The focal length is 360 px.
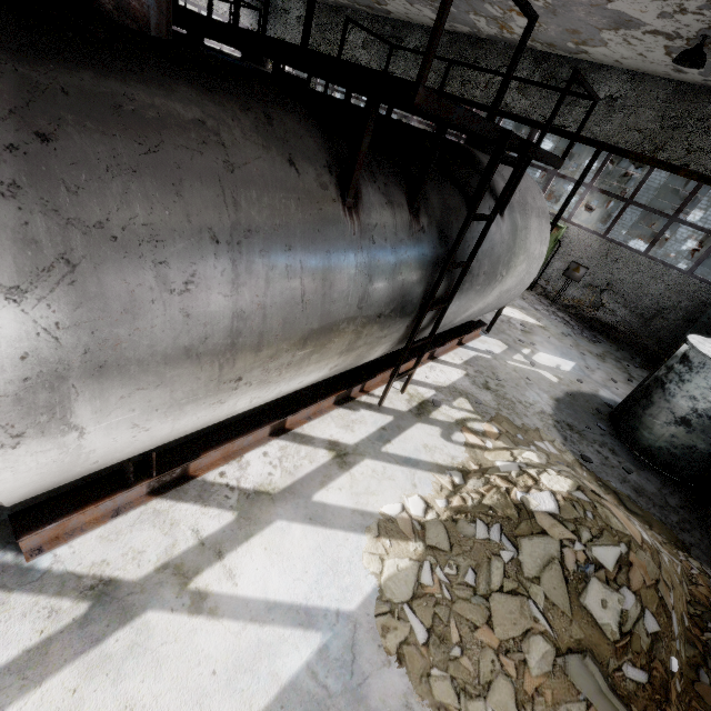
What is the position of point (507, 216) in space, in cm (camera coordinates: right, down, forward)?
(248, -228, 581)

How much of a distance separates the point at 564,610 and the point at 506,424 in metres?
3.21

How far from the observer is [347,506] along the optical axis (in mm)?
4246

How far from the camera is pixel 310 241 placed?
2.87 metres

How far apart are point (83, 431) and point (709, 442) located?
8.92m

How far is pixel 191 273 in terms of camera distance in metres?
2.22

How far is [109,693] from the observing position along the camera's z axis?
2529 millimetres

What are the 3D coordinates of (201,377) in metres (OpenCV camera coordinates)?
(-1.12, 0.16, 2.59)

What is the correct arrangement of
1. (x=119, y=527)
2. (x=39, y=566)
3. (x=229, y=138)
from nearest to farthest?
(x=229, y=138) < (x=39, y=566) < (x=119, y=527)

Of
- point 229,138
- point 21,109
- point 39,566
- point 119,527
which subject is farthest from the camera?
point 119,527

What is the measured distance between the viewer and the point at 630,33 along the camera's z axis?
8398 mm

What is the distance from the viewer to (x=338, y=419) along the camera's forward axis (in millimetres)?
5328

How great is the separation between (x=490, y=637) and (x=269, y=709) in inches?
82.8

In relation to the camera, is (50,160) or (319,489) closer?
(50,160)

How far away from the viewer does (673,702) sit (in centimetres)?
348

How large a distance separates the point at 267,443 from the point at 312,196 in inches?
122

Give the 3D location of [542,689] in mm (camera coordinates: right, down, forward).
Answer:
(1701, 3034, 3230)

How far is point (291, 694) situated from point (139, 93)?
4333 millimetres

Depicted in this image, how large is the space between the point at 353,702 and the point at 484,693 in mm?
1225

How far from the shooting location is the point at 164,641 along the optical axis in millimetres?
2830

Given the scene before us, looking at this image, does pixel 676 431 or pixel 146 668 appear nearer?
pixel 146 668

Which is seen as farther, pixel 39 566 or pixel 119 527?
pixel 119 527

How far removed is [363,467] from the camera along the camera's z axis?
4770 mm
